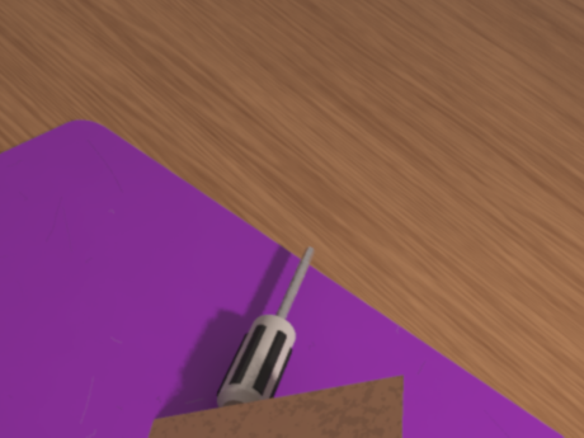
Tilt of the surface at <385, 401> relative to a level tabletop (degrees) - 39 degrees
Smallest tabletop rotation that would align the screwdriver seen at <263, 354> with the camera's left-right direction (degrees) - 73 degrees
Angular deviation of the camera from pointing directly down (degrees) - 53 degrees
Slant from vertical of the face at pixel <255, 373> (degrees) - 82 degrees
